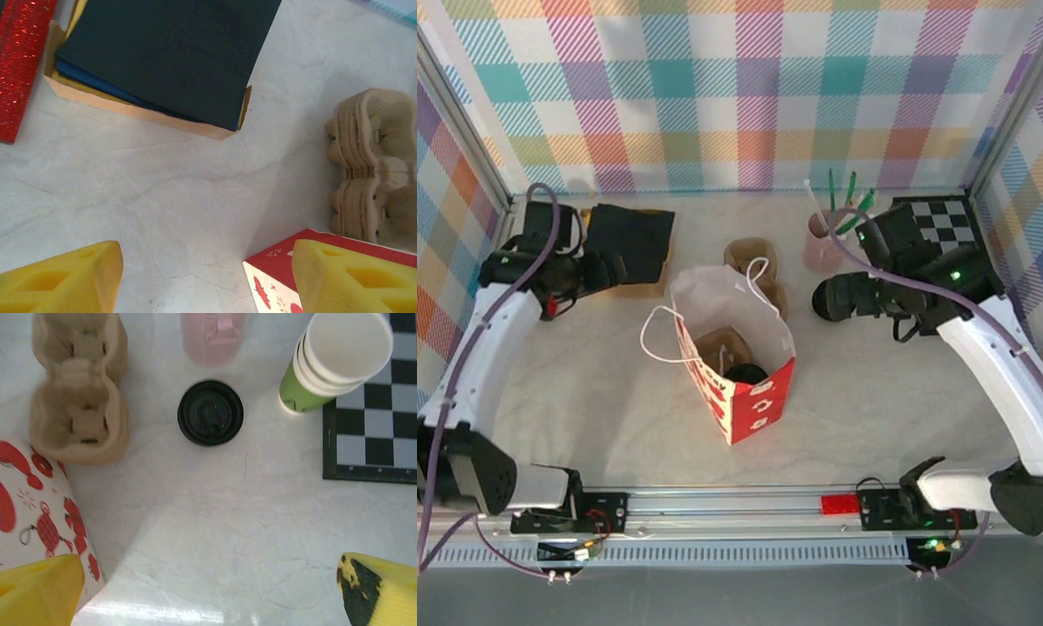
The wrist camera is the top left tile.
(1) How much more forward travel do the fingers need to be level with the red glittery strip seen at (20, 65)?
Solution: 20.0 centimeters
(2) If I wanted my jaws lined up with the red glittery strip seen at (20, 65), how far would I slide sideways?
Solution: left 18.4 centimeters
